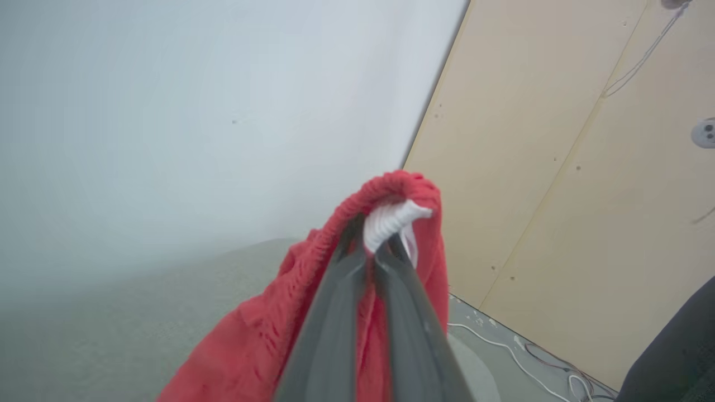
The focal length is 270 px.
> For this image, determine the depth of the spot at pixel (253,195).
657 millimeters.
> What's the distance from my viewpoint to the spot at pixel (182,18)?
385 millimeters.
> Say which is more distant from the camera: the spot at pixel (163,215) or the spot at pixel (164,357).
The spot at pixel (163,215).
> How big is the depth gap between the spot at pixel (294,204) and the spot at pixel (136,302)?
430 millimeters.
